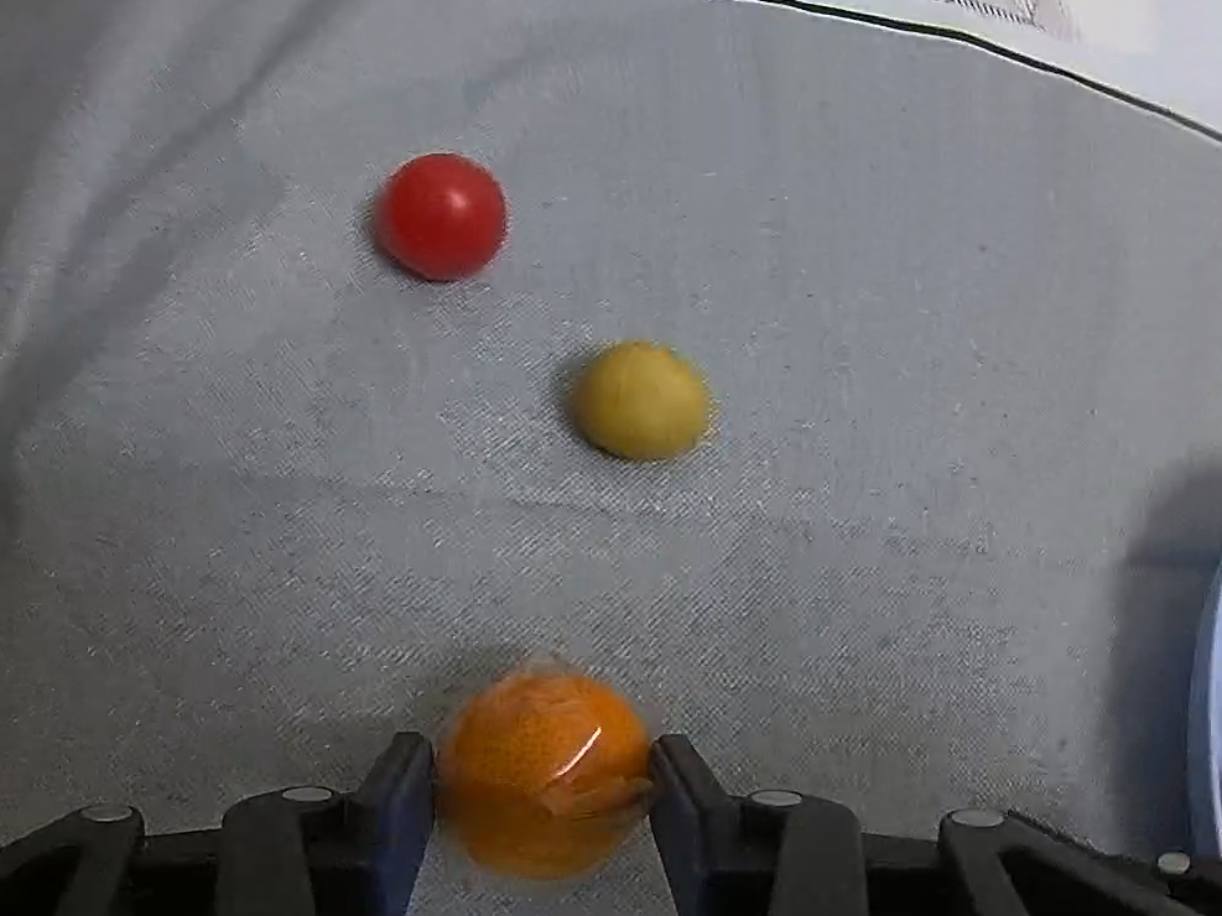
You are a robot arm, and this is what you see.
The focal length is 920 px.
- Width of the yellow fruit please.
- approx. 1.2 inches
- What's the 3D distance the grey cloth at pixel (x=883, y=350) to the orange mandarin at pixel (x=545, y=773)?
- approx. 6.4 inches
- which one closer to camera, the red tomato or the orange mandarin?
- the orange mandarin
